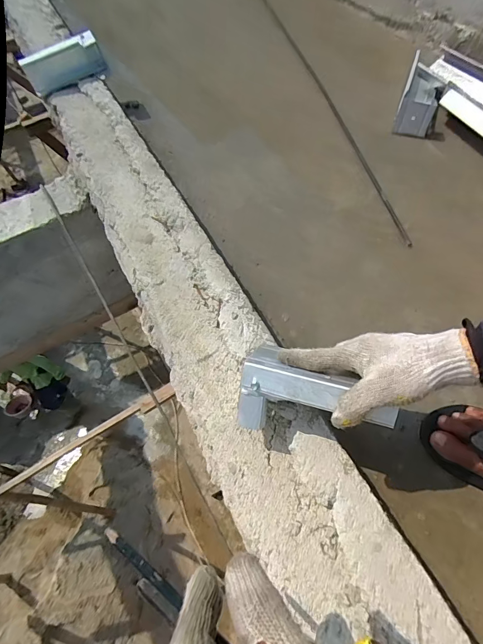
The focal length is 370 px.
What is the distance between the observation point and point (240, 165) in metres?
0.838

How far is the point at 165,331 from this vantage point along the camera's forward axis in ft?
1.906

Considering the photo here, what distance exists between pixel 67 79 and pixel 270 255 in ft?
2.466

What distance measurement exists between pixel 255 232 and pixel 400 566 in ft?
1.916

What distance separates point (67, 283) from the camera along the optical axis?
1.055 meters

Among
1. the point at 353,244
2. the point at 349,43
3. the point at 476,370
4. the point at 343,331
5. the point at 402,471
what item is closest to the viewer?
the point at 476,370

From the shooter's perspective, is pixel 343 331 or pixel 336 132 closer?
pixel 343 331

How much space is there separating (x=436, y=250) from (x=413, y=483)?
433 millimetres

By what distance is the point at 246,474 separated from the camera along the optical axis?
462 mm

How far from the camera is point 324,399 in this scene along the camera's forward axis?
0.387 metres

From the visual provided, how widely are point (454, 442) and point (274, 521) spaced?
261 millimetres

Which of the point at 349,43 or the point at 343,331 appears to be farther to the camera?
the point at 349,43

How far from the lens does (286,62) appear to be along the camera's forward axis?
1059 mm

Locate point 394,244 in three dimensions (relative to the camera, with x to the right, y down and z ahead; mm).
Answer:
(299, -152, 714)

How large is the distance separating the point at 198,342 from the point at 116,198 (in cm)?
36.7

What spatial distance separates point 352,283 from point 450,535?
39.9 centimetres

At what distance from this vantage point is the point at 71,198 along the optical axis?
877 millimetres

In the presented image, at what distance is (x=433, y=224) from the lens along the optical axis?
2.437 ft

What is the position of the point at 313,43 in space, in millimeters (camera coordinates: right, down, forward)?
(244, -942, 1236)

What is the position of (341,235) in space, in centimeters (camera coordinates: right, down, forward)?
(19.5, -16.9, 71.7)

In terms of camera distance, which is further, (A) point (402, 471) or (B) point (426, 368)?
(A) point (402, 471)

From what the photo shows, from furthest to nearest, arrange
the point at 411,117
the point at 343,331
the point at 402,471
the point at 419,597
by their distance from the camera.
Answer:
the point at 411,117 > the point at 343,331 > the point at 402,471 > the point at 419,597

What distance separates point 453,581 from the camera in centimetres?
43.0
